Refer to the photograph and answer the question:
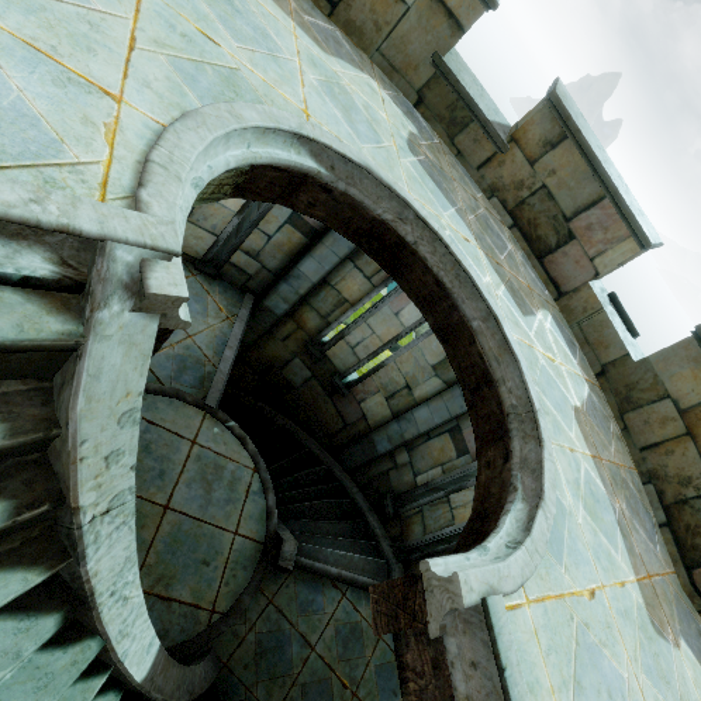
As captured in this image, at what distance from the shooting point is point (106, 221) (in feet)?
6.02

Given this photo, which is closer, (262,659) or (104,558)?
(104,558)

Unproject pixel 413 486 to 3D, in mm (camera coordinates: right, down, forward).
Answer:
(1204, 2571, 8229)

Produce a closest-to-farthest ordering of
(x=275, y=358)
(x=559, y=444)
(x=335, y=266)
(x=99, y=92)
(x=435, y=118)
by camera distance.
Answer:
(x=99, y=92), (x=559, y=444), (x=435, y=118), (x=335, y=266), (x=275, y=358)

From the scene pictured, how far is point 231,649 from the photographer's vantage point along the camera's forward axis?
549cm

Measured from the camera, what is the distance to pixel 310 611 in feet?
21.0

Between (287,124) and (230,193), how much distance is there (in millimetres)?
641

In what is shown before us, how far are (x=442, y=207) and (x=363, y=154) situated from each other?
1246 millimetres

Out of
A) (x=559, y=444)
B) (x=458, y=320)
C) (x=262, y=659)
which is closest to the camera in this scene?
(x=559, y=444)

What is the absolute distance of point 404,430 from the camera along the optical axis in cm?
842

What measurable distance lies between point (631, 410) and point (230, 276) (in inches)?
275

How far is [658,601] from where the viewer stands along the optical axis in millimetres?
3855

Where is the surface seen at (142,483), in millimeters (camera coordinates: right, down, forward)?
(-2621, 1720, 5899)

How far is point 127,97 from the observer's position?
244 centimetres

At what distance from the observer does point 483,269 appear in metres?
5.02

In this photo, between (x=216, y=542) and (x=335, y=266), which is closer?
(x=216, y=542)

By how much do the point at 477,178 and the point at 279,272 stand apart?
3.79 meters

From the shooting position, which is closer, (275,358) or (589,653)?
(589,653)

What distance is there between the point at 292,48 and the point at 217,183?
1903 millimetres

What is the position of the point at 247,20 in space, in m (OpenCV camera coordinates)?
(-0.79, -2.61, 3.90)

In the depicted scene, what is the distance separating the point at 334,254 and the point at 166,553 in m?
5.12

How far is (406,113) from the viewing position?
587 cm

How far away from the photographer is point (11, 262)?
1.70 metres
